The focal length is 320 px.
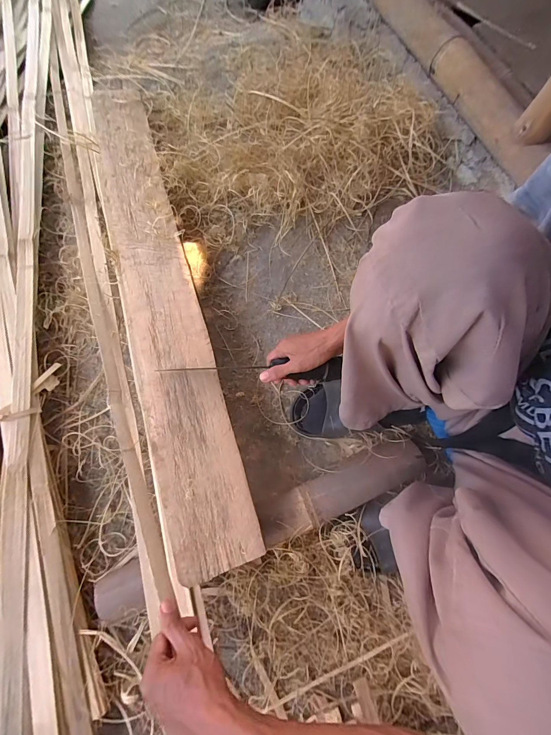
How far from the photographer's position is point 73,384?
0.632 m

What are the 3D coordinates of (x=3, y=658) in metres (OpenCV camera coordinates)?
(-0.371, 0.396, 0.449)

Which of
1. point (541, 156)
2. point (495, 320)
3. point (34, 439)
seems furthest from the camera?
point (541, 156)

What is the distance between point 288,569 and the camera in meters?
0.512

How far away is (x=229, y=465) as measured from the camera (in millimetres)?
497

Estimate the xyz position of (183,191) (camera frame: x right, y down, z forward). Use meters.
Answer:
(-0.200, -0.385, 0.691)

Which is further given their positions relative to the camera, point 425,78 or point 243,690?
point 425,78

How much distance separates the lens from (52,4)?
92.7 centimetres

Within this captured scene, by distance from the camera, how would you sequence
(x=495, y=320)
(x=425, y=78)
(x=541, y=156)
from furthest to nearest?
(x=425, y=78) > (x=541, y=156) > (x=495, y=320)

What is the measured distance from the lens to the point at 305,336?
0.503m

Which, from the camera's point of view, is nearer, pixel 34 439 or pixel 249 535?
pixel 249 535

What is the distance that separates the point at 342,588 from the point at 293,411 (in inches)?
11.60

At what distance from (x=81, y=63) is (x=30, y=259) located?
67.0 cm

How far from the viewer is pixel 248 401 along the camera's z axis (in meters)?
0.633

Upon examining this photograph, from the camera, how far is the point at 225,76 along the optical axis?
34.05 inches

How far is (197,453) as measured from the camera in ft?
1.639

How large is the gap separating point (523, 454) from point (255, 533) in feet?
1.150

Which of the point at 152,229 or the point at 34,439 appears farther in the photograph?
the point at 152,229

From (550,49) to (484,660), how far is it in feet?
3.658

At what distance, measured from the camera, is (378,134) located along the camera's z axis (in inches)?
28.27

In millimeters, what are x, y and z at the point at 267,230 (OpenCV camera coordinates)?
(-18, -319, 735)

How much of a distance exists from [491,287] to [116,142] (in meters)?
0.867

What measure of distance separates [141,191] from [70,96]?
1.442 feet
